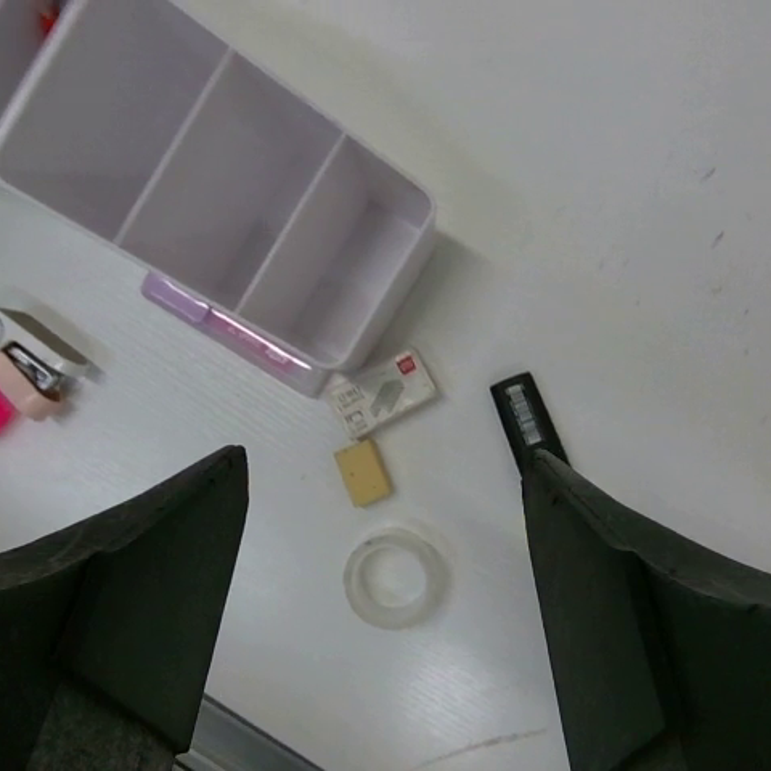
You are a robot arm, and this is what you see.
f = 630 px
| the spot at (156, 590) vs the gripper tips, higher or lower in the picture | lower |
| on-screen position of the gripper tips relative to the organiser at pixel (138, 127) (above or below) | below |
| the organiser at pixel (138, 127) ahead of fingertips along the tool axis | 19 cm |
